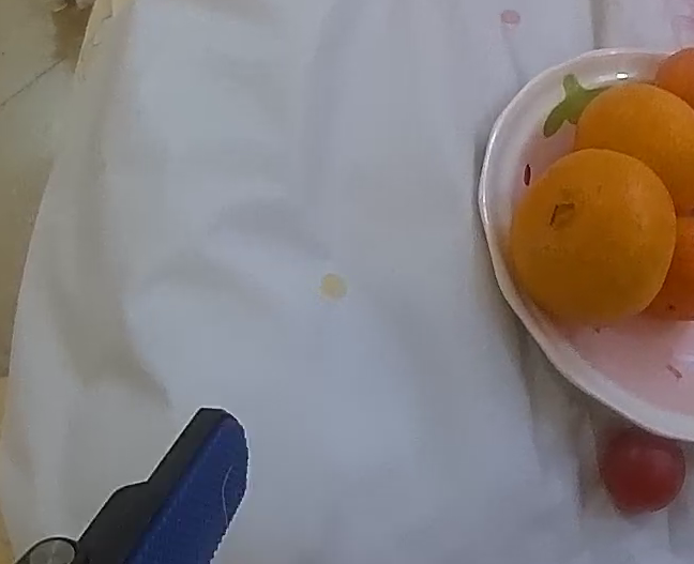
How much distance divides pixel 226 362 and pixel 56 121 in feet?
2.62

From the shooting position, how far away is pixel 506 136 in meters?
0.27

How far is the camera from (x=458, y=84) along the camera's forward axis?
0.923ft

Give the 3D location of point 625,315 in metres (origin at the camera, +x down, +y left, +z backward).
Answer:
(0.013, -0.098, -0.219)

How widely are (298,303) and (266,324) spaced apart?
14 mm

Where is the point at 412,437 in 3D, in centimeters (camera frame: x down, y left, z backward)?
(5.4, -2.2, -22.3)

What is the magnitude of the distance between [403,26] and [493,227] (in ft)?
0.36

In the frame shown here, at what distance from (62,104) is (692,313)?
897mm

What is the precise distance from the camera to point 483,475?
0.723 feet

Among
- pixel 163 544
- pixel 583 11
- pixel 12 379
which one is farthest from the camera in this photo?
pixel 583 11

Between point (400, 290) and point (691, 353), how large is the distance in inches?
4.98

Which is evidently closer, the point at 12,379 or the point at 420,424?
the point at 420,424

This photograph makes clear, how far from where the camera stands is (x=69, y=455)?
23.0cm

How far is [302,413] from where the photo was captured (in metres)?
0.22

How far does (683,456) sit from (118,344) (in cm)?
21.2

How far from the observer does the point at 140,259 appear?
239 millimetres

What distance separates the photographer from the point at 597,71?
286 millimetres

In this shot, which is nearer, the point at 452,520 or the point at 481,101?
the point at 452,520

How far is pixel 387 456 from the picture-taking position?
22.0 cm

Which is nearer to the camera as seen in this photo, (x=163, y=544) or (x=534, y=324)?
(x=163, y=544)

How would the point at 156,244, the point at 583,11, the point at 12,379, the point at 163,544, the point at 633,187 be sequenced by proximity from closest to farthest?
the point at 163,544 → the point at 633,187 → the point at 156,244 → the point at 12,379 → the point at 583,11

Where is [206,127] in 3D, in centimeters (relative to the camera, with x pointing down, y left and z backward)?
(-6.1, 5.8, -25.9)

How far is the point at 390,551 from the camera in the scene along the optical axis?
8.17 inches
